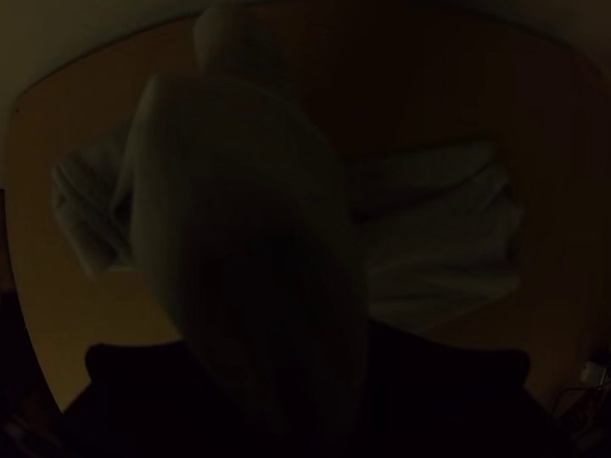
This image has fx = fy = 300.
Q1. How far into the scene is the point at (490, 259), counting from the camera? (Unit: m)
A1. 0.306 metres.

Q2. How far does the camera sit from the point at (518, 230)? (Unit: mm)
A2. The camera is 315 millimetres from the point at (518, 230).

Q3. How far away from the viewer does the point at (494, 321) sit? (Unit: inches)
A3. Looks like 12.3 inches.

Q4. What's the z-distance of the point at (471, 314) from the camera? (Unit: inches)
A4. Its depth is about 12.1 inches.

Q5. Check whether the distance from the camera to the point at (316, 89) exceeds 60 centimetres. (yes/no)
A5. no

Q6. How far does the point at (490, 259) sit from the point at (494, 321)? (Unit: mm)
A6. Roughly 85 millimetres in a straight line.

